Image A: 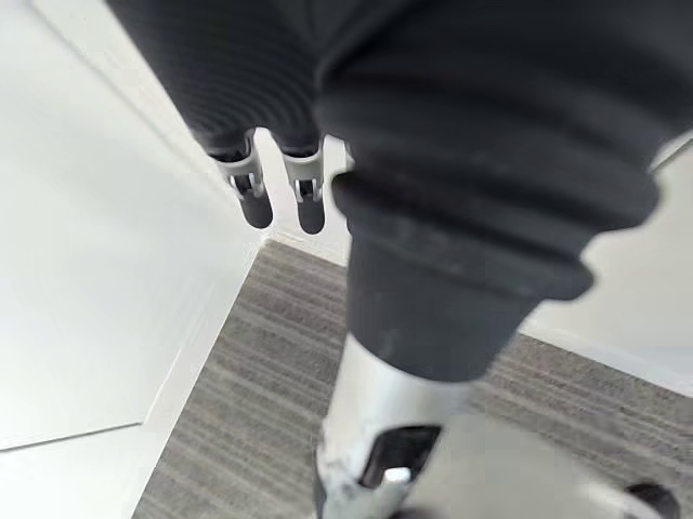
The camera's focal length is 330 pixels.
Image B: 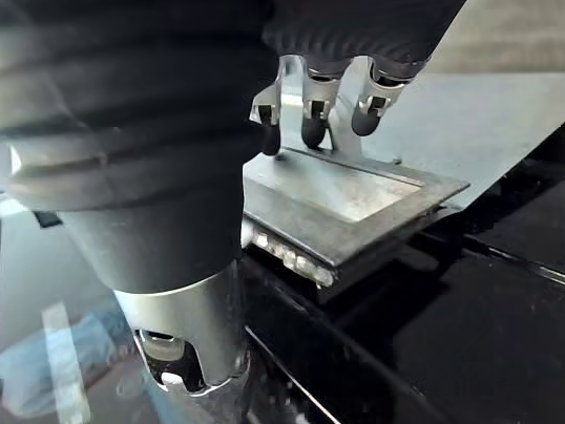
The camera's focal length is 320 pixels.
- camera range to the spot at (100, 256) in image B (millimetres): 61
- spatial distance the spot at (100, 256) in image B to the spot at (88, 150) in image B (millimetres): 21
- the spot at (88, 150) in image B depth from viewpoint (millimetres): 52
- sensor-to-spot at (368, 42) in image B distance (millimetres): 72
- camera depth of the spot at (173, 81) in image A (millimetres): 68
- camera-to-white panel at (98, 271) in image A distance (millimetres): 345
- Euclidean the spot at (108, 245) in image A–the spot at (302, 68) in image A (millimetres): 372
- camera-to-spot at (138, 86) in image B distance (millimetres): 48
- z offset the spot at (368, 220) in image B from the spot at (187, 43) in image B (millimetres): 74
